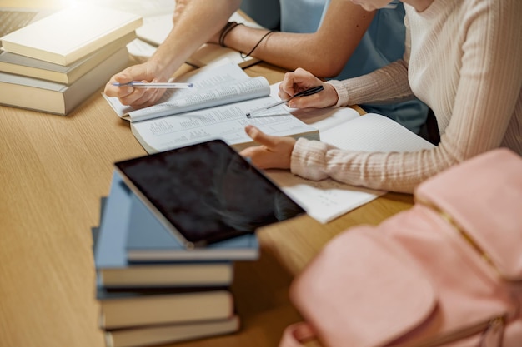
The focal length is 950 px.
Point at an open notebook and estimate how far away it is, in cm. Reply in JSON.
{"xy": [345, 138], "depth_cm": 155.3}
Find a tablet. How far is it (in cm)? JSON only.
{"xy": [206, 193], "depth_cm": 123.5}
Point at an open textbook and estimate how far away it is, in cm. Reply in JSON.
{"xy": [211, 111], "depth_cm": 160.1}
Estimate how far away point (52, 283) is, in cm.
127.9
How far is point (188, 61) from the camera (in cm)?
185.3
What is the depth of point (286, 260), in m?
1.316
